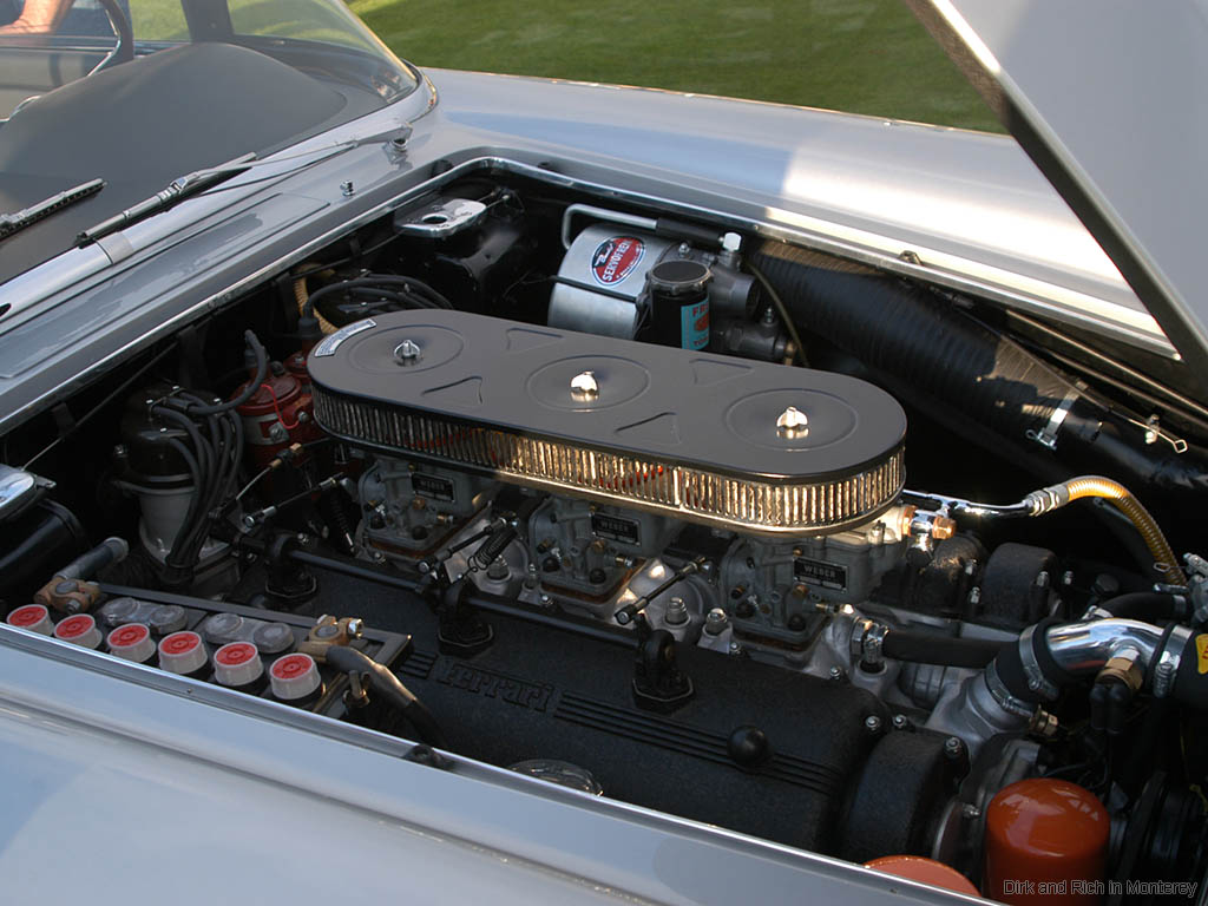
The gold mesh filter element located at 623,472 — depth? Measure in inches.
53.2 inches

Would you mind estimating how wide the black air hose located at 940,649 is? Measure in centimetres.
2.2 centimetres

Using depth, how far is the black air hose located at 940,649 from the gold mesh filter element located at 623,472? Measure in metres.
0.284 metres

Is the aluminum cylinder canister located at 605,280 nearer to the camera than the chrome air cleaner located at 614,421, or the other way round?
the chrome air cleaner

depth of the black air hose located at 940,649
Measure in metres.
1.366 metres

